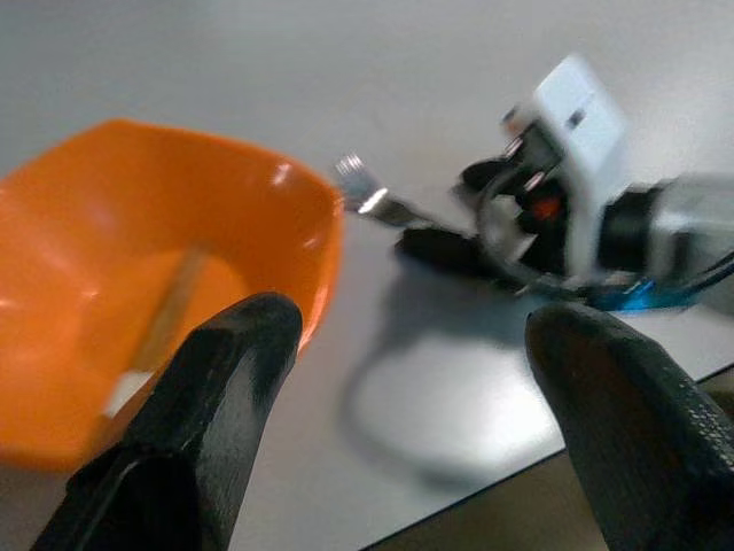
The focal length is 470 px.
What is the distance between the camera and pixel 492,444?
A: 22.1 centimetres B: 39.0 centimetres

A: 22.1 centimetres

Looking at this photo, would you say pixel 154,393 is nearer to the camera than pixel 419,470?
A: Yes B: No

A: Yes

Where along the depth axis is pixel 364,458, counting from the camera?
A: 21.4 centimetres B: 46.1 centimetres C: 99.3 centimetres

A: 21.4 centimetres

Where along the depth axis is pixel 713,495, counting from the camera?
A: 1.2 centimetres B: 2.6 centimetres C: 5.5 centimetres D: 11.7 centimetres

C: 5.5 centimetres

